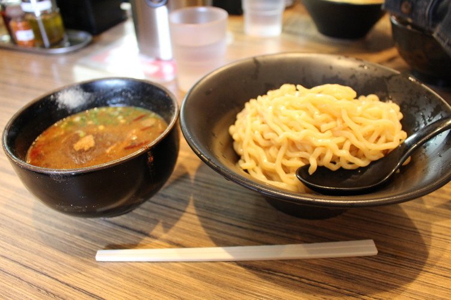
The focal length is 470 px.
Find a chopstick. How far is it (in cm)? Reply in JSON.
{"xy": [240, 254], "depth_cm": 33.2}
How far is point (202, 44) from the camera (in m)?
0.54
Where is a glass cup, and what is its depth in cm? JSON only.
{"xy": [197, 42], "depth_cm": 53.3}
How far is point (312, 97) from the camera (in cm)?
37.8
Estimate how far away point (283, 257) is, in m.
0.33
